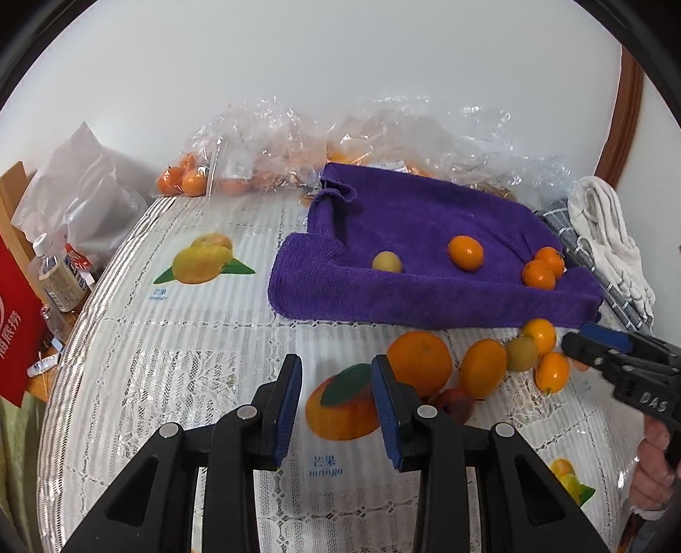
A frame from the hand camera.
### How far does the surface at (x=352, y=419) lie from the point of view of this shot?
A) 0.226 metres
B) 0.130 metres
B

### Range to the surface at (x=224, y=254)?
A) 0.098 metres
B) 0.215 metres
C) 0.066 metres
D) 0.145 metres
B

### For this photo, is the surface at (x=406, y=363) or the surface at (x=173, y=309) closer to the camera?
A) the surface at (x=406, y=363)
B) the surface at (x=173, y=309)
A

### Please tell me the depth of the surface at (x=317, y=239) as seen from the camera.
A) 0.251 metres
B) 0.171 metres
B

